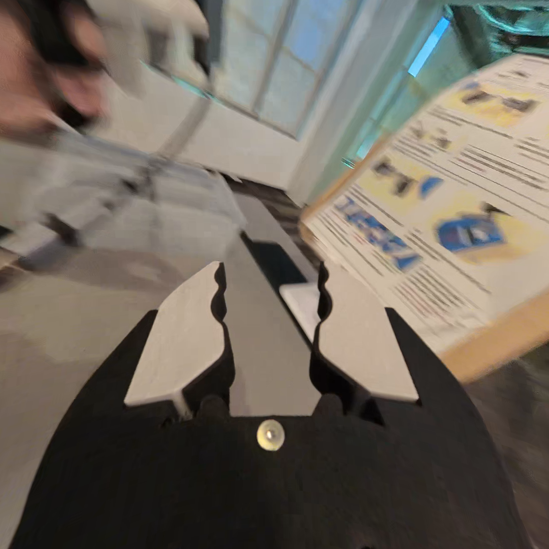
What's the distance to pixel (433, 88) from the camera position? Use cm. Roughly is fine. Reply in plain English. I'd say 376 centimeters.
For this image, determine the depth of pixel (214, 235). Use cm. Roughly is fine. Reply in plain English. The camera is 43 centimeters from pixel (214, 235).
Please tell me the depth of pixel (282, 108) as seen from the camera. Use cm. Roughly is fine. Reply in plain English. 286 centimeters from the camera.
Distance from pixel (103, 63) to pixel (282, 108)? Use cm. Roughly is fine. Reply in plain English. Roughly 335 centimeters in a straight line.
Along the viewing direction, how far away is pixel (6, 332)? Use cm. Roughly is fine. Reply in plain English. Depth: 23 centimeters.
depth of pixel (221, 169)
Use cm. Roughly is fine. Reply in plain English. Close to 298 centimeters.
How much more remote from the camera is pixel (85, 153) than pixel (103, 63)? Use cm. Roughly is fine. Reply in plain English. Pixel (85, 153) is 28 centimeters farther back.
